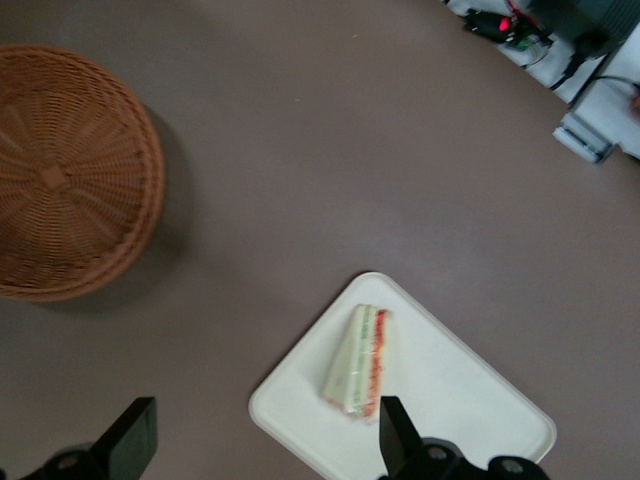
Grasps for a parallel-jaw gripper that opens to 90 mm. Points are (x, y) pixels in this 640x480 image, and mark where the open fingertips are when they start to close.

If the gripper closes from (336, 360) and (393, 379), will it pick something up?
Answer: Yes

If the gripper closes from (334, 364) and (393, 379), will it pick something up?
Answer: Yes

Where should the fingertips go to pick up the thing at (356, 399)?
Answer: [[328, 376], [397, 376]]

